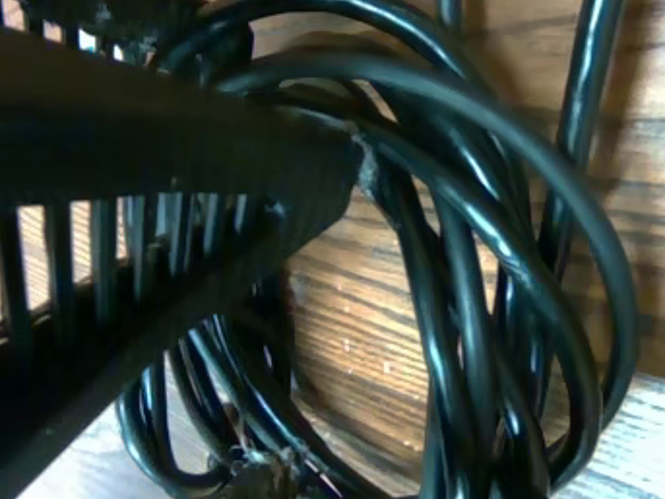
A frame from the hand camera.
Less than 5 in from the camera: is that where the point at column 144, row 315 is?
yes
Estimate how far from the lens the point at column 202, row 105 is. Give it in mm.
The distance between the lens and the point at column 202, row 105 is 66 mm.
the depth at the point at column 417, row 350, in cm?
From the lens, the point at column 417, row 350 is about 13.6 cm away.
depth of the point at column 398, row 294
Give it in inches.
The camera is separated from the point at column 398, row 294 by 5.3 in.
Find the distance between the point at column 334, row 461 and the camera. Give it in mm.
From the viewpoint of this photo, the point at column 334, row 461 is 143 mm away.
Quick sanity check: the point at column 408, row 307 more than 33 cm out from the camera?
no
